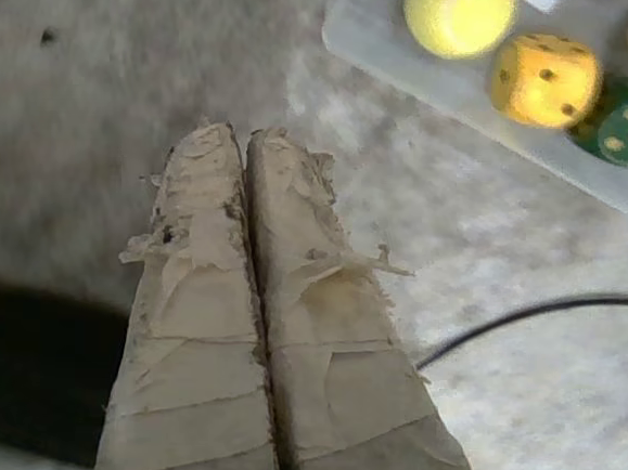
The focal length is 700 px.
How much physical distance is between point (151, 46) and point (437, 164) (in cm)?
23.3

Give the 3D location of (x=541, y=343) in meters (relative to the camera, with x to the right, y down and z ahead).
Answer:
(0.190, 0.092, 0.651)

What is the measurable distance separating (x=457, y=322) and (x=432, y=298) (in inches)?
1.34

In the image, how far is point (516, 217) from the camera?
1.910 ft

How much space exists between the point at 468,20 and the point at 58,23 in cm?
27.3

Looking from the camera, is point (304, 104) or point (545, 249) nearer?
point (304, 104)

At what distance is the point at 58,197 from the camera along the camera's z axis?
0.530 metres

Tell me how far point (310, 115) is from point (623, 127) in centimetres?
20.4

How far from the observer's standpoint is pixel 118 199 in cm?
53.7

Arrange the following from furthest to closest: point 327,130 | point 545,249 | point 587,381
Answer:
point 587,381, point 545,249, point 327,130

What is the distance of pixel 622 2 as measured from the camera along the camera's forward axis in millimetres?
500

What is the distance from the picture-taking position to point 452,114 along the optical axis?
513 mm

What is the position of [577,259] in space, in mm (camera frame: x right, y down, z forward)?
(206, 18, 609)

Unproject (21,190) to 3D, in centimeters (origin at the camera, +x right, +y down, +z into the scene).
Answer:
(-23.3, -3.5, 52.3)

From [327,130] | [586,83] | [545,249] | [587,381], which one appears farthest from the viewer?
[587,381]

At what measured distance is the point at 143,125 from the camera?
0.508 metres

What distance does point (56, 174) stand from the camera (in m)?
0.520

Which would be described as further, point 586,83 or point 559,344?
point 559,344

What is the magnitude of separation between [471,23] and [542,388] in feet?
1.223

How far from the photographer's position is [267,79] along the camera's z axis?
50.2 cm

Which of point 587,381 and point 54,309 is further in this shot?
point 587,381

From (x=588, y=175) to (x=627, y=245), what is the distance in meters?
0.119

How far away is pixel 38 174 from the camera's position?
518mm
